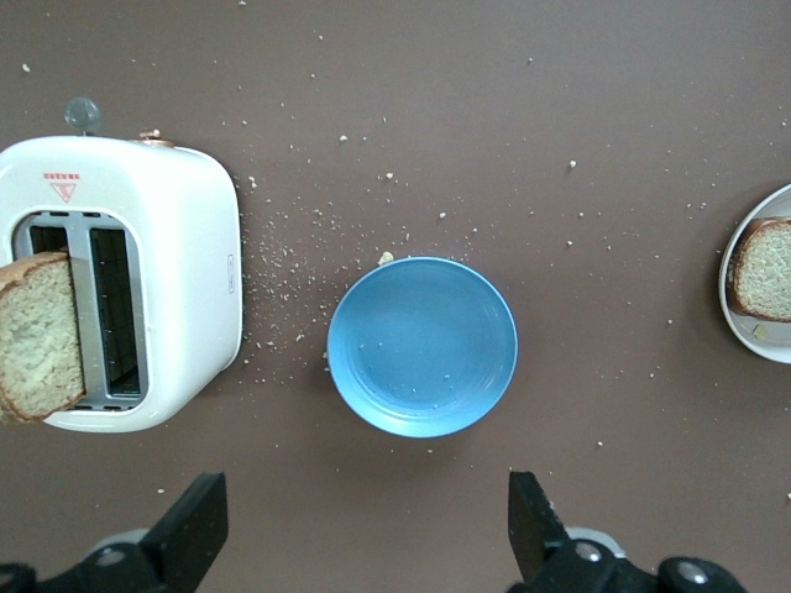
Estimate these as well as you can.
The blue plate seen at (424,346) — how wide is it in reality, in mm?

197 mm

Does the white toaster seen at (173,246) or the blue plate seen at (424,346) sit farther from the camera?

The blue plate

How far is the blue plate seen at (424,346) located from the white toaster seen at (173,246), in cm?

27.1 cm

